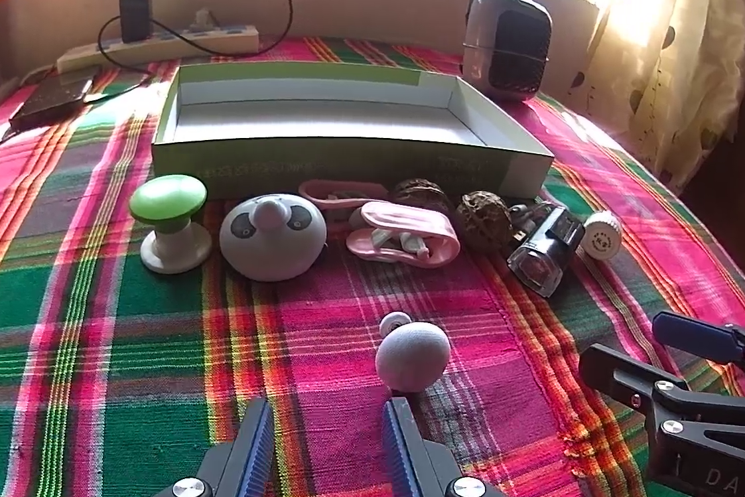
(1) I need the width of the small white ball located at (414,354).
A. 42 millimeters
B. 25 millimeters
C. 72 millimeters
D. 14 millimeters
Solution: B.
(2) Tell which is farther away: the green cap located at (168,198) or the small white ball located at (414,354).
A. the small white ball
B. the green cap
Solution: B.
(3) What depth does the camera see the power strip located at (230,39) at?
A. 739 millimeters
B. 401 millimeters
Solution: B.
